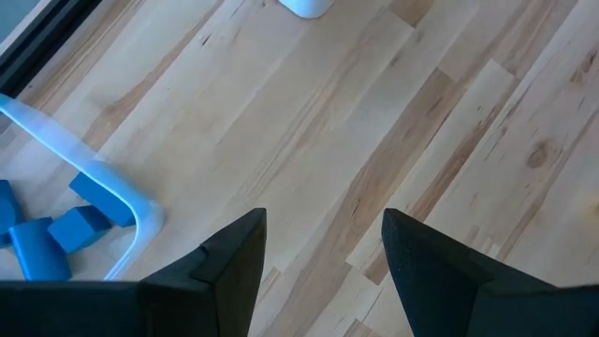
* **the blue bin located at (113, 187) left/right of gripper:** Left.
* **the blue bin located at (113, 187) depth along approach from the jaw tips:** 12.7 cm.
